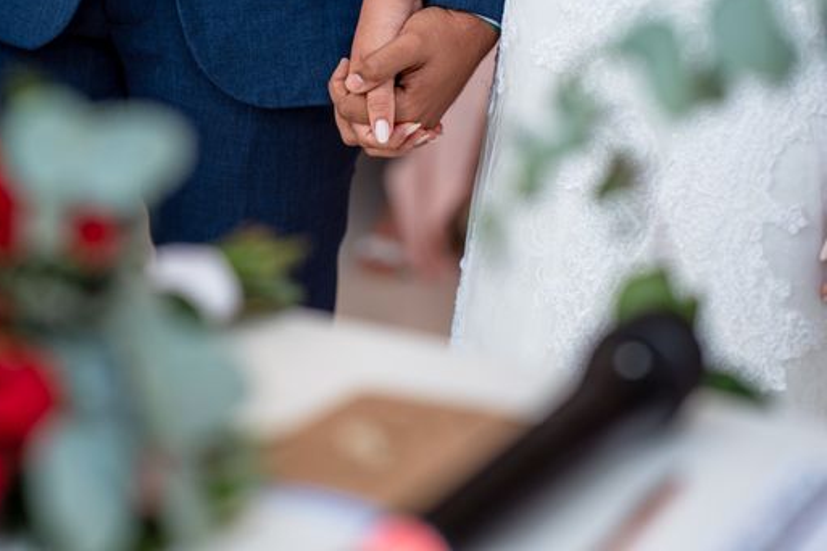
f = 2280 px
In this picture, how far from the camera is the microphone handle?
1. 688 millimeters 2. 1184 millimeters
2
